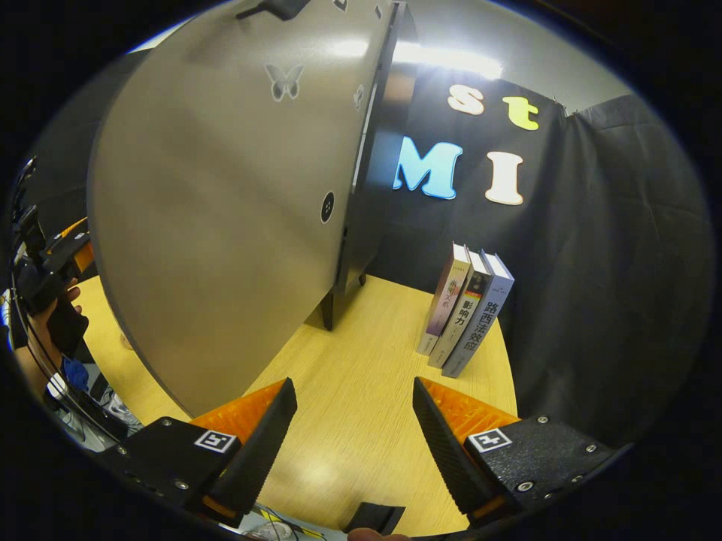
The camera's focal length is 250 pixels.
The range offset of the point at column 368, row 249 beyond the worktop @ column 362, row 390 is 19 centimeters.
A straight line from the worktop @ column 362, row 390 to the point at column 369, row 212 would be 37 centimeters long.
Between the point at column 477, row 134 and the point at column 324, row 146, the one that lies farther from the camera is the point at column 477, row 134.
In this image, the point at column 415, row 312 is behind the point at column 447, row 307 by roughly 20 centimeters.
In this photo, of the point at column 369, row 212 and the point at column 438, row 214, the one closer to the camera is the point at column 369, row 212.
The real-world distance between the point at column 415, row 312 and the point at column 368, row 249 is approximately 22 centimeters.
